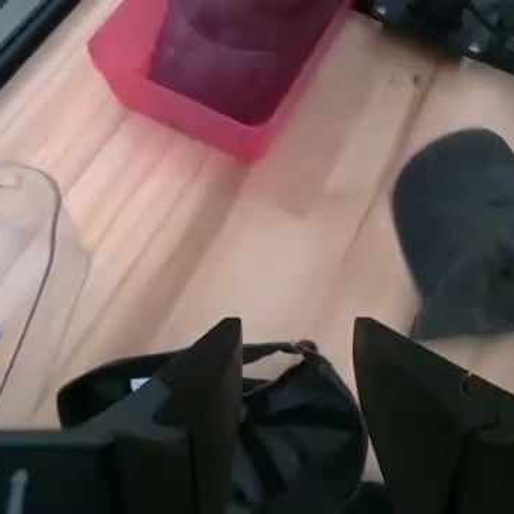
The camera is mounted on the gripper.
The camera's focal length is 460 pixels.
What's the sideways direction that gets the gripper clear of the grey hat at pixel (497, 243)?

left

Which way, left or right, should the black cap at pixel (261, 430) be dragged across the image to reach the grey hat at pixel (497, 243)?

right

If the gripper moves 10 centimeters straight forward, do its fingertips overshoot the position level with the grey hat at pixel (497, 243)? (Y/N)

N

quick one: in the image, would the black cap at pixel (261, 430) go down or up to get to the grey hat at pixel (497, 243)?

up

